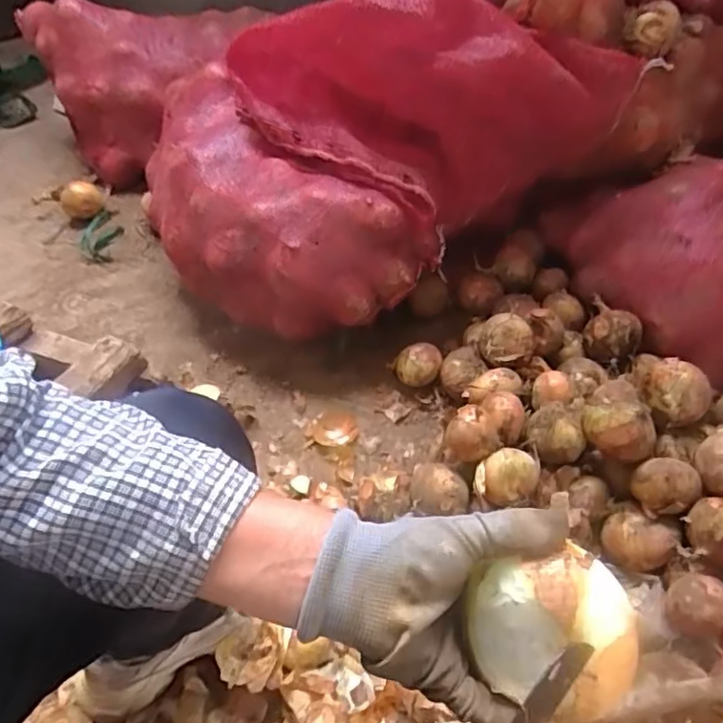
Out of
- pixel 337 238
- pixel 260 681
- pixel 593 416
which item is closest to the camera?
pixel 260 681

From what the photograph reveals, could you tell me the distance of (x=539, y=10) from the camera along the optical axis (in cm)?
95.3

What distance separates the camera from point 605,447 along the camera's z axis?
78.0 cm

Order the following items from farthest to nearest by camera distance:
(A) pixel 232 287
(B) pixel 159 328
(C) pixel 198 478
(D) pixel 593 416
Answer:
(B) pixel 159 328 → (A) pixel 232 287 → (D) pixel 593 416 → (C) pixel 198 478

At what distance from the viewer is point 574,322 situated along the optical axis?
105.3cm

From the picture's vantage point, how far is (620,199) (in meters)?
1.065

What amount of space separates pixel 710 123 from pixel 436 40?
0.613 metres

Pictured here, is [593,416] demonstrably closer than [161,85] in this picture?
Yes

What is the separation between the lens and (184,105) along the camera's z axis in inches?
46.69

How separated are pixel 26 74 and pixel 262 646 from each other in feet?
6.812

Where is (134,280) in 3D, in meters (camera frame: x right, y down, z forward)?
(-0.469, -0.170, 1.270)

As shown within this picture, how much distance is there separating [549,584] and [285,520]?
0.147m

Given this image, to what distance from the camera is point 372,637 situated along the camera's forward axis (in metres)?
0.301

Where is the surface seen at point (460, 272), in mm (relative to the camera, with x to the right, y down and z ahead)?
(206, -179, 1153)

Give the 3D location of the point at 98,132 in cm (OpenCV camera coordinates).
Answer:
(-62.7, -55.6, 147.8)

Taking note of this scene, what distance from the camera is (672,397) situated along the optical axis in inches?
30.86

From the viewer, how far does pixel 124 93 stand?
140.6 cm

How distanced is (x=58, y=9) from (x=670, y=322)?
1484 millimetres

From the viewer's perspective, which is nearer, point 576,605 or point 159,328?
point 576,605

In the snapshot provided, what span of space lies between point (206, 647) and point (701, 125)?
1279 mm

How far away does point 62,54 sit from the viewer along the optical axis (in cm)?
144.1

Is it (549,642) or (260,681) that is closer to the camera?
(549,642)

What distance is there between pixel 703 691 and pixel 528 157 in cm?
90.4
